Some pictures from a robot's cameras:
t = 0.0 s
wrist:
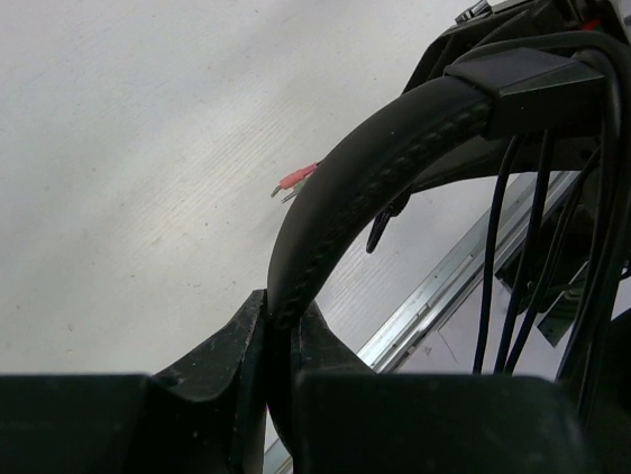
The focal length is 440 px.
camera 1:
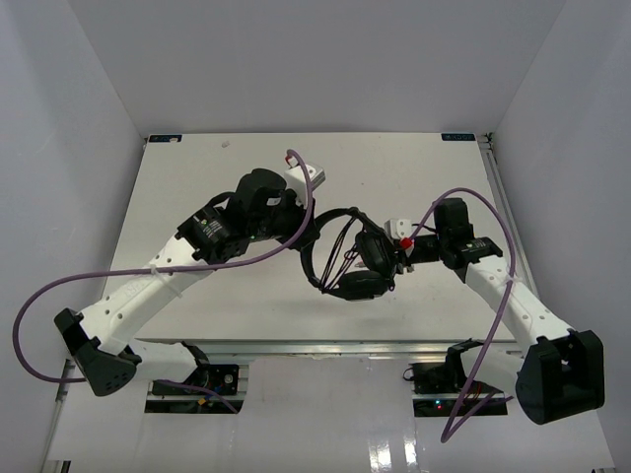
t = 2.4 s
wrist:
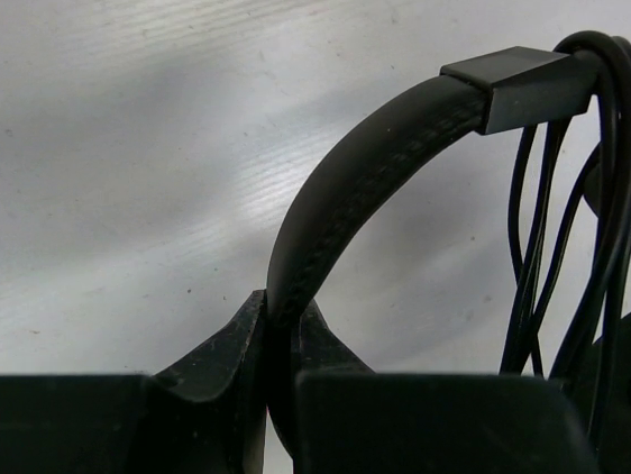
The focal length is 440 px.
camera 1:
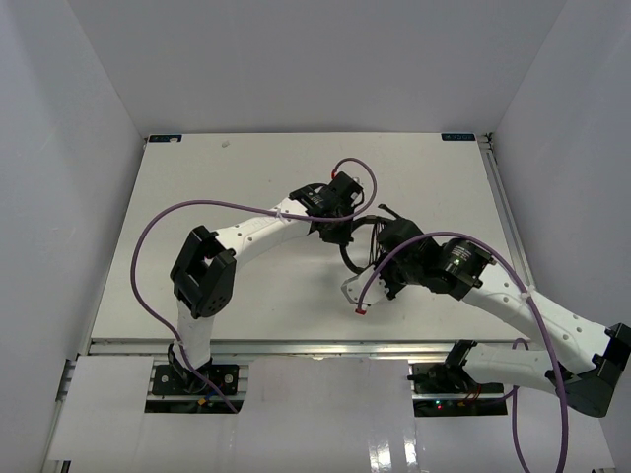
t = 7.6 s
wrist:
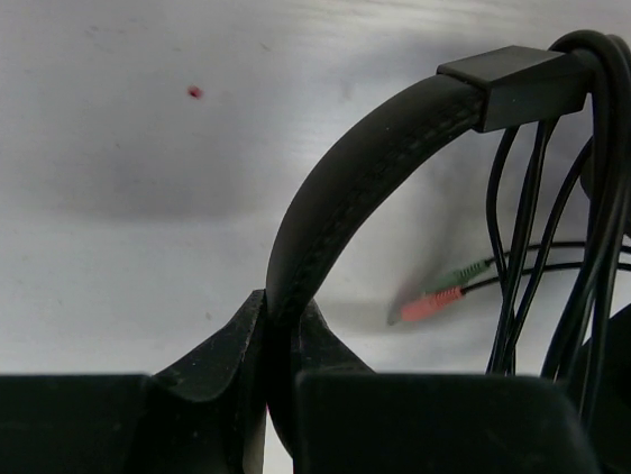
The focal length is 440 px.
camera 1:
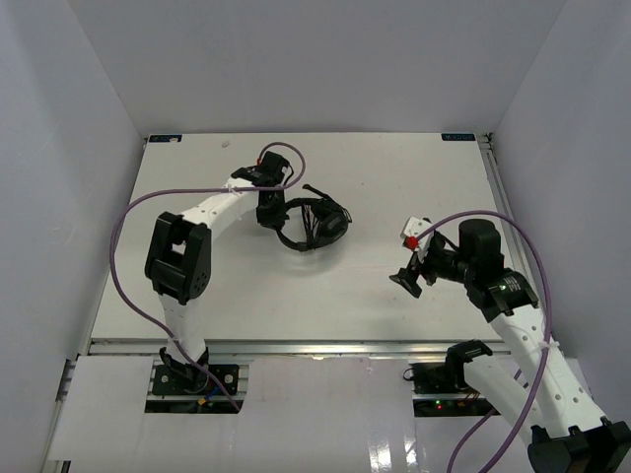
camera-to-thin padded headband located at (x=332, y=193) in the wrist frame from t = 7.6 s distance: 102mm
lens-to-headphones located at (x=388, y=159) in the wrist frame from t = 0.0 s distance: 94mm
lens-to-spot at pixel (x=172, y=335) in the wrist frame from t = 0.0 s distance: 387mm
